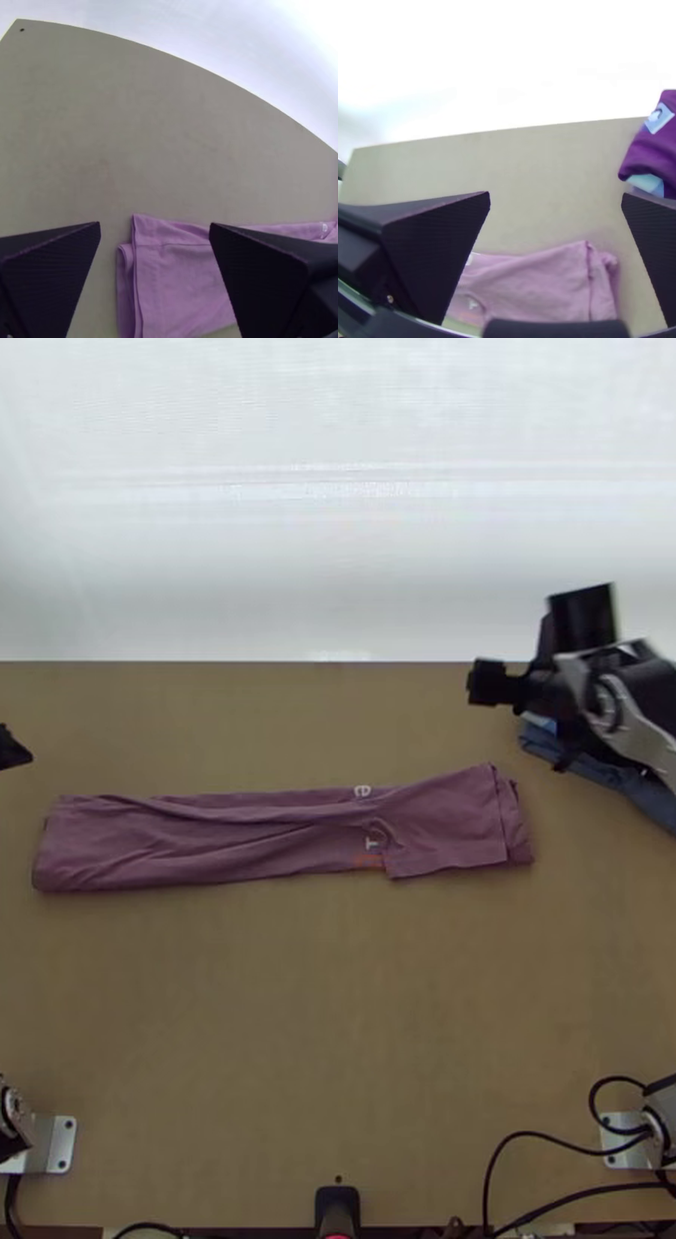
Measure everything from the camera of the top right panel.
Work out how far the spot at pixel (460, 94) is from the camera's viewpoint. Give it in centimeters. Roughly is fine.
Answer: 40 cm
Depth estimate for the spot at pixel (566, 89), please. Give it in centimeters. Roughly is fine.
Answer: 35 cm
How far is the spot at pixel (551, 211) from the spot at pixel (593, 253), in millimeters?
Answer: 87 mm
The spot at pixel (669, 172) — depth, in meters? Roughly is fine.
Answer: 0.20 m
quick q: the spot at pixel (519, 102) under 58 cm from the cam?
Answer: Yes
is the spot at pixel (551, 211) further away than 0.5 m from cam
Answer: No
